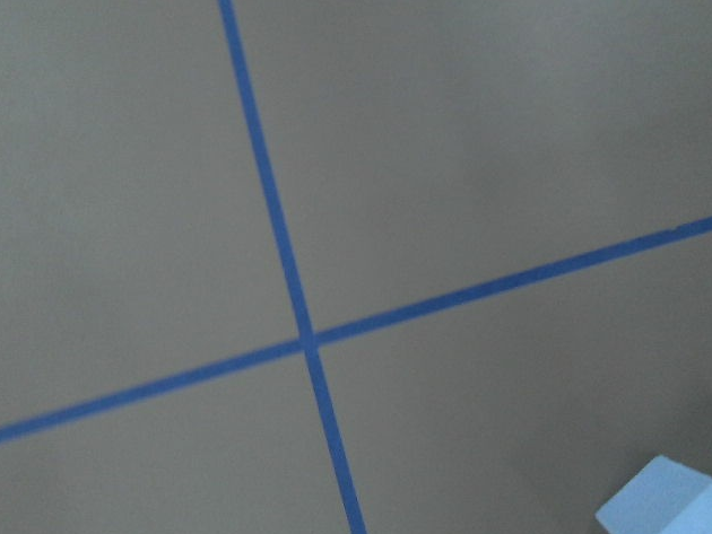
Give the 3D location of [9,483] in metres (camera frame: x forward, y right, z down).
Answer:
(0.360, -0.241, 0.151)

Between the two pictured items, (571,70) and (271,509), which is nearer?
(271,509)

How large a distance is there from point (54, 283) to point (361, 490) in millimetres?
261

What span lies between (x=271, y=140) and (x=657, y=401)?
32.7 cm

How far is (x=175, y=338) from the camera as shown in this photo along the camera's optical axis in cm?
36.9

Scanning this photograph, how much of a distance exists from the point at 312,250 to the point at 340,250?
2.0 cm

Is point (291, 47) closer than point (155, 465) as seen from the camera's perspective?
No

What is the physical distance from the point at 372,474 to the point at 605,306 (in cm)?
20.0

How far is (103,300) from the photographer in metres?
0.372

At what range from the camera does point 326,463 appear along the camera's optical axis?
359mm

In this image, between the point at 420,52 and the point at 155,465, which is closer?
the point at 155,465

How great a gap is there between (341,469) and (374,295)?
122 mm

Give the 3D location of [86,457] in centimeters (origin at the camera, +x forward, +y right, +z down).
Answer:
(36.2, -18.7, 13.3)

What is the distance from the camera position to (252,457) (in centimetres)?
36.0

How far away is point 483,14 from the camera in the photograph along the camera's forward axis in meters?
0.388

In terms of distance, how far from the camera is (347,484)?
35.8 centimetres

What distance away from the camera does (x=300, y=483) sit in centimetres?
35.8

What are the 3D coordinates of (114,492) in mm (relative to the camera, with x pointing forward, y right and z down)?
(359, -166, 156)

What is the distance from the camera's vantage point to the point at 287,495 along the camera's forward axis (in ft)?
1.173

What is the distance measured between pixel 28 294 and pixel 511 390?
13.69 inches

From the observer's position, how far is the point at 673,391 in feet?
1.186
